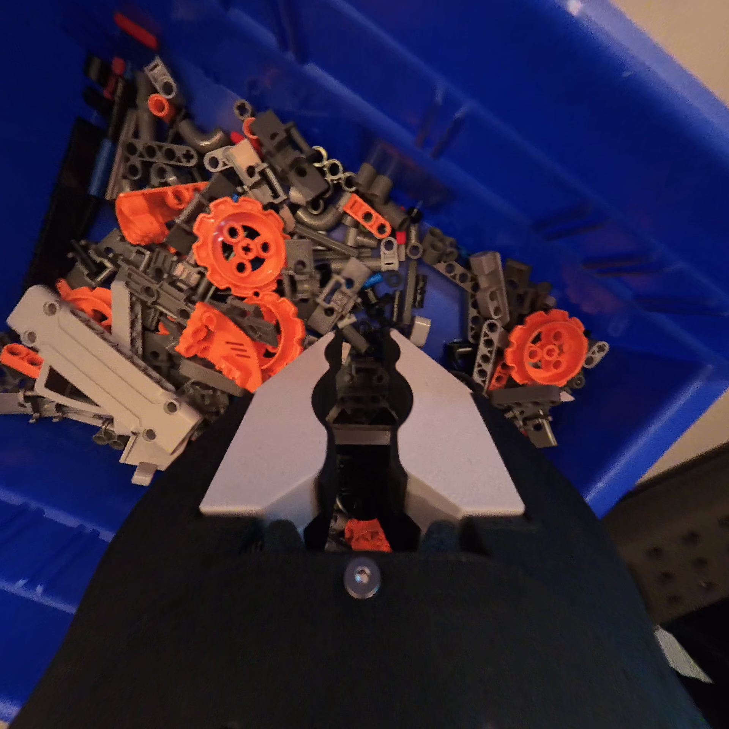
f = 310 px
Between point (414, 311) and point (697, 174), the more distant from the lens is point (414, 311).
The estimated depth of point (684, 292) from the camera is 90 mm.
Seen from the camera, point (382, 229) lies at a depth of 141 mm.
